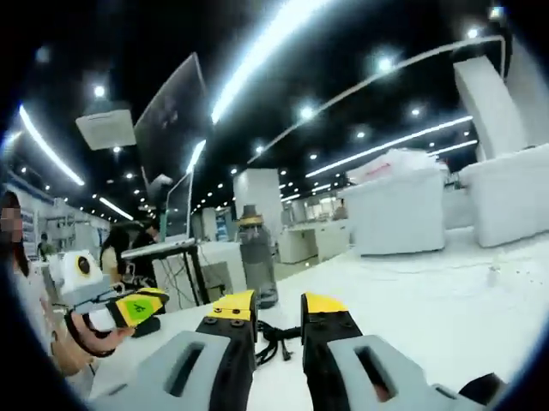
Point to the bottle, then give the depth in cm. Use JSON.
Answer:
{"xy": [256, 257], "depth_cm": 40.2}

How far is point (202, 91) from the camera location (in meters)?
0.497

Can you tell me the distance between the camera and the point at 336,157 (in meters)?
5.281

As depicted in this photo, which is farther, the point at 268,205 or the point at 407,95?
the point at 268,205

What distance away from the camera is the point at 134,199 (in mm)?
4379

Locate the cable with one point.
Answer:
[274, 334]

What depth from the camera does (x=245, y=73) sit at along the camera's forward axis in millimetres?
1659

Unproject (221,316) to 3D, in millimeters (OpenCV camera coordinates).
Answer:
(-29, 51, 69)

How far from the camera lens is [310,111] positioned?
2963 mm

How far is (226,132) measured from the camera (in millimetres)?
3467

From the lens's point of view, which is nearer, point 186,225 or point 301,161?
point 186,225

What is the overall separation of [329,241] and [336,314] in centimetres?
299.1

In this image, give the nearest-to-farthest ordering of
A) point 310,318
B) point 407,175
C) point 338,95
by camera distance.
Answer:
point 310,318, point 407,175, point 338,95

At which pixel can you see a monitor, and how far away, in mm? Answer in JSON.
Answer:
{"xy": [178, 208], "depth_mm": 644}

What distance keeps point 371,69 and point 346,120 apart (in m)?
1.613

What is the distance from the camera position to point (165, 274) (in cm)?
138.3

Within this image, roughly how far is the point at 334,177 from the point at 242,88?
13.033 ft

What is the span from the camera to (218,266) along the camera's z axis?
184.6 centimetres

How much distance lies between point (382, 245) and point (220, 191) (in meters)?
5.375

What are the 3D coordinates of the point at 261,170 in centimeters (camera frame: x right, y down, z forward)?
(-70.7, -111.3, 552.7)
